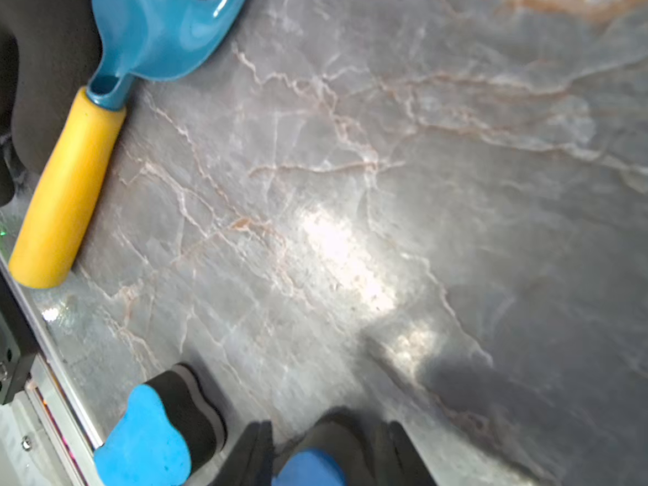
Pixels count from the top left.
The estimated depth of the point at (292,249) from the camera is 123 millimetres.
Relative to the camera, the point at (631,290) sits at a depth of 80 millimetres.
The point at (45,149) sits 160 millimetres from the camera.
